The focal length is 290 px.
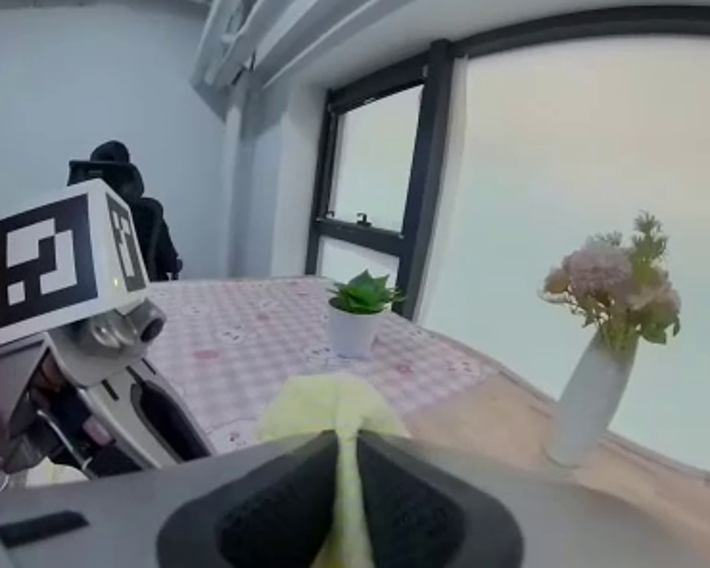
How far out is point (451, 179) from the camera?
3.732 ft

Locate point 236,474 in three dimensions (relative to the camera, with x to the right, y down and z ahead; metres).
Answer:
(-0.032, 0.052, 0.067)

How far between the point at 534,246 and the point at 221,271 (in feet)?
7.422

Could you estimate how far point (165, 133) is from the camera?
1984 millimetres

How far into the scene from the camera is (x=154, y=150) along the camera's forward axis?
77.46 inches

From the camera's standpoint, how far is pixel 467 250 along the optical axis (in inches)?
43.78

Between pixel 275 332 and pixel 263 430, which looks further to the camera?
pixel 275 332

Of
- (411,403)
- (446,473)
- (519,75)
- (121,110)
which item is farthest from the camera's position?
(121,110)

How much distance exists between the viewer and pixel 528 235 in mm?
905

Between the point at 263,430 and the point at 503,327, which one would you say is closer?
the point at 263,430

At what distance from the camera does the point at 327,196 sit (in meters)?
1.900

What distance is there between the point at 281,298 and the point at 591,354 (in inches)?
28.76

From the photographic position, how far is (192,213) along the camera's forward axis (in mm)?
2236

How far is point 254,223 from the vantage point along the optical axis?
2116mm

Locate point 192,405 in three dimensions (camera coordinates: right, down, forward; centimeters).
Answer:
(-22.1, 16.6, 34.5)

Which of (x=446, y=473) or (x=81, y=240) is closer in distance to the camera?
(x=446, y=473)

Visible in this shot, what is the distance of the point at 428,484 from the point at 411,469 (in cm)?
1.1

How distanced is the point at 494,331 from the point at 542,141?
0.698 m

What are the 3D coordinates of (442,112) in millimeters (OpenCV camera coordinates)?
(361, -710, 1075)

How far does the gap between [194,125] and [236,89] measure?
0.478 meters

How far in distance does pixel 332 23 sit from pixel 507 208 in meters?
1.292

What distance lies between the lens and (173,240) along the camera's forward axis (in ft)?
7.189

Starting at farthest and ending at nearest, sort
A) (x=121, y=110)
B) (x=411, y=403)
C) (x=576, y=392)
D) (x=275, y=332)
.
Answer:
(x=121, y=110), (x=275, y=332), (x=411, y=403), (x=576, y=392)
